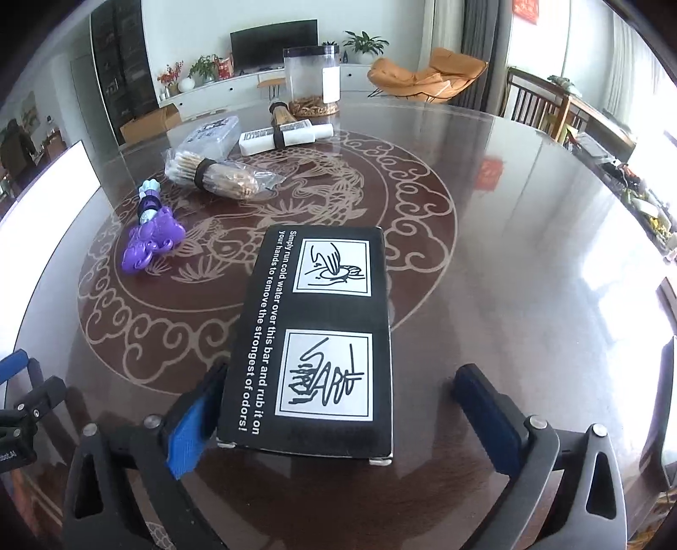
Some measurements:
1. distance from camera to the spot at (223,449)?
~9.2 centimetres
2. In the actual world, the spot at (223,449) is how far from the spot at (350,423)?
~6.7 centimetres
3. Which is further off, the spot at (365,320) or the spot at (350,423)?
the spot at (365,320)
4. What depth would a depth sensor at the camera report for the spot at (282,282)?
~10.3 centimetres
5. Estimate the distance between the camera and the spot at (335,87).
~30.8 centimetres
